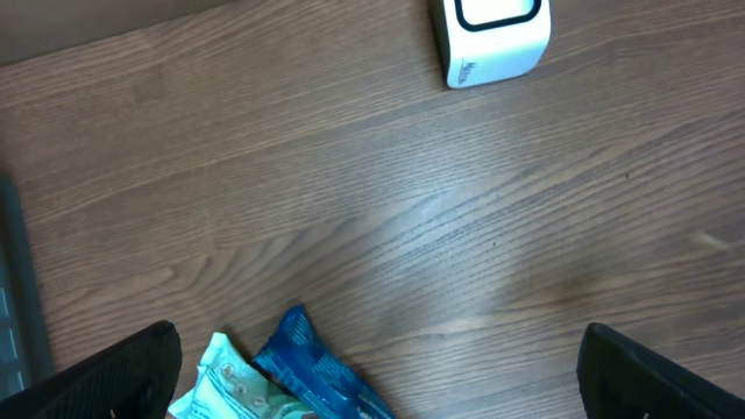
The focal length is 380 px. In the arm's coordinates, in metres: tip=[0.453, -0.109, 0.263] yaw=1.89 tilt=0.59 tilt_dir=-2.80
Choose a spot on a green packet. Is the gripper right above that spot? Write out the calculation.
Green packet: pixel (234, 393)
Where the gripper would land: (377, 284)
Error right in the picture ≈ -0.119 m
Error up in the picture ≈ -0.089 m
Picture right, in the arm's axes = (cos(yaw), sin(yaw)) = (cos(1.89), sin(1.89)) = (-0.314, 0.949)
Picture up, in the arm's axes = (-sin(yaw), cos(yaw)) = (-0.949, -0.314)
Move = error right · picture right + error up · picture up = -0.119 · (-0.314, 0.949) + (-0.089) · (-0.949, -0.314) = (0.122, -0.085) m
Target = tip + move = (0.453, -0.109) + (0.122, -0.085) = (0.575, -0.194) m
Distance to move = √(0.122² + (-0.085)²) = 0.149 m
Lined up (within 0.02 m)? 0.149 ≥ 0.02, so no
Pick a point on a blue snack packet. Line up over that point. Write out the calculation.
Blue snack packet: pixel (296, 359)
Where the gripper would land: (377, 284)
Error right in the picture ≈ -0.068 m
Error up in the picture ≈ -0.061 m
Picture right, in the arm's axes = (cos(yaw), sin(yaw)) = (cos(1.89), sin(1.89)) = (-0.314, 0.949)
Picture up, in the arm's axes = (-sin(yaw), cos(yaw)) = (-0.949, -0.314)
Move = error right · picture right + error up · picture up = -0.068 · (-0.314, 0.949) + (-0.061) · (-0.949, -0.314) = (0.079, -0.045) m
Target = tip + move = (0.453, -0.109) + (0.079, -0.045) = (0.532, -0.154) m
Distance to move = √(0.079² + (-0.045)²) = 0.091 m
Lined up before the move (within 0.02 m)? 0.091 ≥ 0.02, so no
